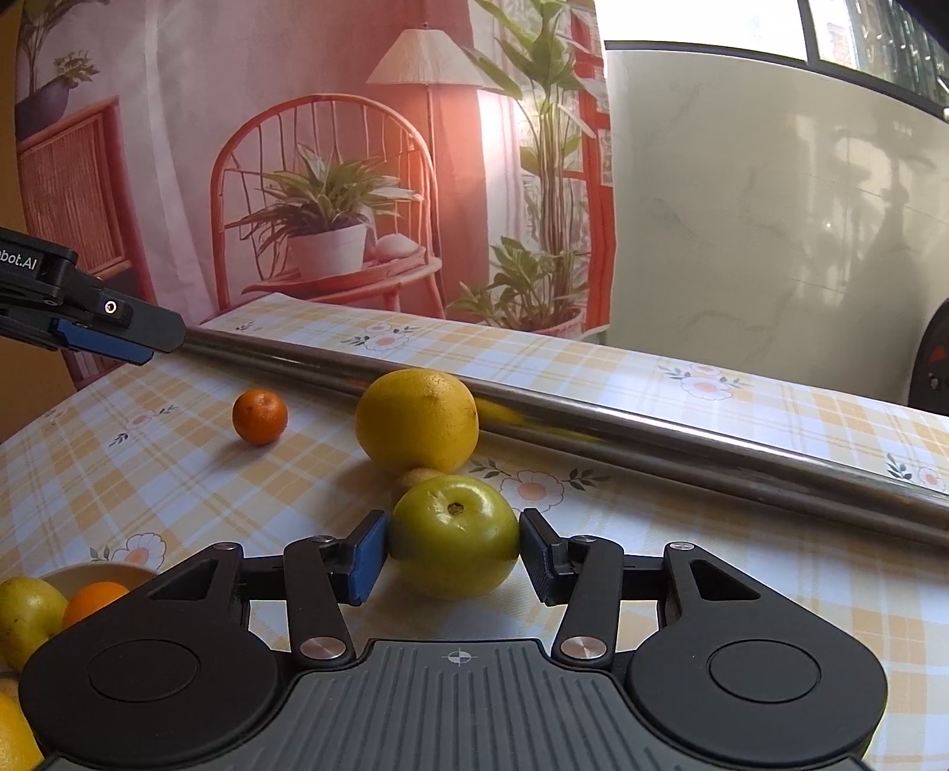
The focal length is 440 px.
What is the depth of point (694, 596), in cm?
6.5
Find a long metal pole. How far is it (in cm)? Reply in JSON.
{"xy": [746, 470], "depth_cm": 17.2}
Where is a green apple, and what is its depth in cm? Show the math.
Pixel: (452, 528)
Endpoints: (453, 475), (453, 599)
Size in pixels = 599 - 475 = 124 px
Physical size ≈ 3.8 cm
Depth = focal length × physical size / size in pixels = 440 × 3.8 / 124 = 13.5 cm
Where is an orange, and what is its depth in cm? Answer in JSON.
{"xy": [258, 413], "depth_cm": 25.0}
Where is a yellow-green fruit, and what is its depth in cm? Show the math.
Pixel: (416, 419)
Endpoints: (355, 422), (477, 419)
Size in pixels = √((477 - 355)² + (422 - 419)²) = 122 px
Physical size ≈ 6.0 cm
Depth = focal length × physical size / size in pixels = 440 × 6.0 / 122 = 21.6 cm
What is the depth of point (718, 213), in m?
0.942
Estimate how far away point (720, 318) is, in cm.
107.6
